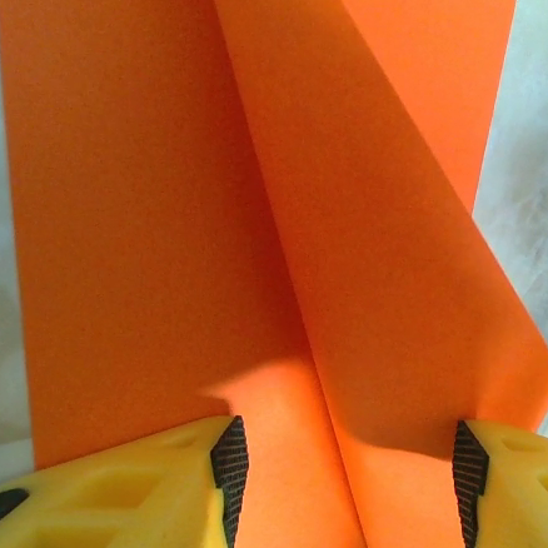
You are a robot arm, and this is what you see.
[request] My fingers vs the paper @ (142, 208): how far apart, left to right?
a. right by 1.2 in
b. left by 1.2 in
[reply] b
